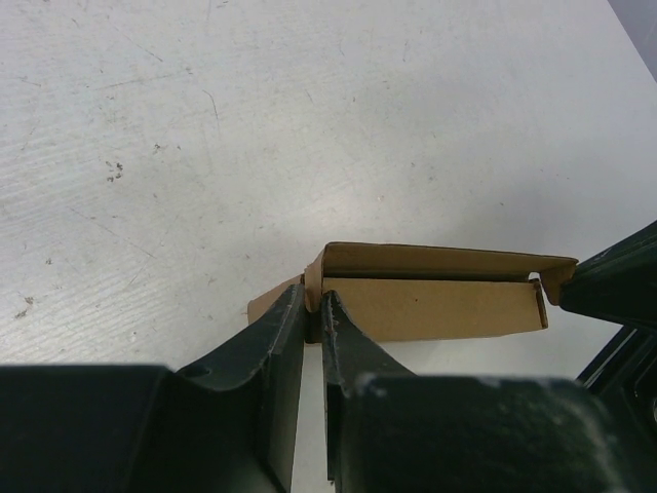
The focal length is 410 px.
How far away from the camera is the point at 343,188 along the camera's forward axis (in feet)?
0.878

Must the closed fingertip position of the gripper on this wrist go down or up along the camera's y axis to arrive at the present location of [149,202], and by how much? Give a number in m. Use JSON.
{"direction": "up", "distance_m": 0.043}

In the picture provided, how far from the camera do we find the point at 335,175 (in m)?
0.268

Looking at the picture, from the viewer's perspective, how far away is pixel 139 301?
7.85 inches

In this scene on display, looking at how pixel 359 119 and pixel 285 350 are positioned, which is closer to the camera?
pixel 285 350

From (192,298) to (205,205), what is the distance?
5.3 cm

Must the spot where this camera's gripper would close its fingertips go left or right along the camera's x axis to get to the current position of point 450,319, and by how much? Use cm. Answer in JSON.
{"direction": "right", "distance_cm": 5.9}

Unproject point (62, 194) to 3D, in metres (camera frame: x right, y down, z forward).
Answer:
(-0.131, -0.028, 0.198)

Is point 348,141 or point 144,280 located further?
point 348,141

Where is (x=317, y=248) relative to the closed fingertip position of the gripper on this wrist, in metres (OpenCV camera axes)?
(0.000, -0.019, 0.098)

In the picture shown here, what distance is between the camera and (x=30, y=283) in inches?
7.20

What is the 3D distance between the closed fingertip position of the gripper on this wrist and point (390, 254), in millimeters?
35

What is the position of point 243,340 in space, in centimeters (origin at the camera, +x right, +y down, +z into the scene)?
(-1.9, 2.1, 9.4)

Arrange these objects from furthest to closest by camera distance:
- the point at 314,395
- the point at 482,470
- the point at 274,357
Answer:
1. the point at 314,395
2. the point at 274,357
3. the point at 482,470

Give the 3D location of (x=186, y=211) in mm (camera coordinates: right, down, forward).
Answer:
(-77, -22, 221)

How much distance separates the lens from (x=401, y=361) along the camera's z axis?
0.827 feet

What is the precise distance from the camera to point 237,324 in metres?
0.216

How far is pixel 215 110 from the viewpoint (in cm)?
24.5

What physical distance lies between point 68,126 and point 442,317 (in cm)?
20.9

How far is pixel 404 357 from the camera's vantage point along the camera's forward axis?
25.3cm

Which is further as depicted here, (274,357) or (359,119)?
(359,119)

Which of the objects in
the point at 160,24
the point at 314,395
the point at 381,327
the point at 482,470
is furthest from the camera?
the point at 160,24

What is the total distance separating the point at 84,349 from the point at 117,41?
0.173 metres

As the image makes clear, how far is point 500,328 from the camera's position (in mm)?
187

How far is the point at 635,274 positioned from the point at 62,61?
11.62 inches

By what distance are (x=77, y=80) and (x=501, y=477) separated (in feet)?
0.858

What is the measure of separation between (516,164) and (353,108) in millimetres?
160
